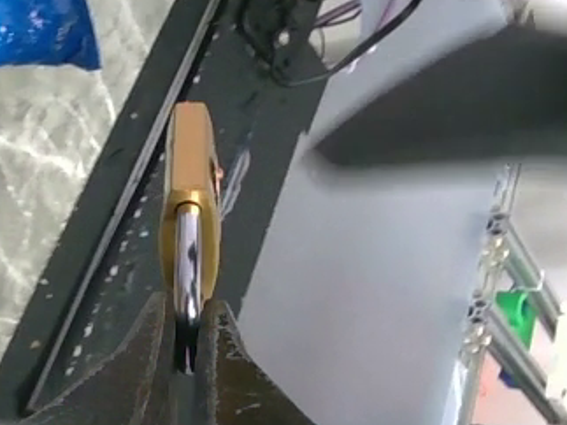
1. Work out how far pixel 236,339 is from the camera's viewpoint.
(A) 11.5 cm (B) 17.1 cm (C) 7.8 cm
(A)
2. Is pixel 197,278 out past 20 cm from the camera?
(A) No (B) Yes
(A)
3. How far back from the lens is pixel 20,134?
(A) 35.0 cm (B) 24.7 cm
(A)
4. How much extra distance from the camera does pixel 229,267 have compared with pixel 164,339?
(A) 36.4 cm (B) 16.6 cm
(A)
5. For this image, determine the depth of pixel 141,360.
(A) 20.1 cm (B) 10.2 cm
(B)
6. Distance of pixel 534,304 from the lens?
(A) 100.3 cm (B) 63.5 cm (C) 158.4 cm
(A)
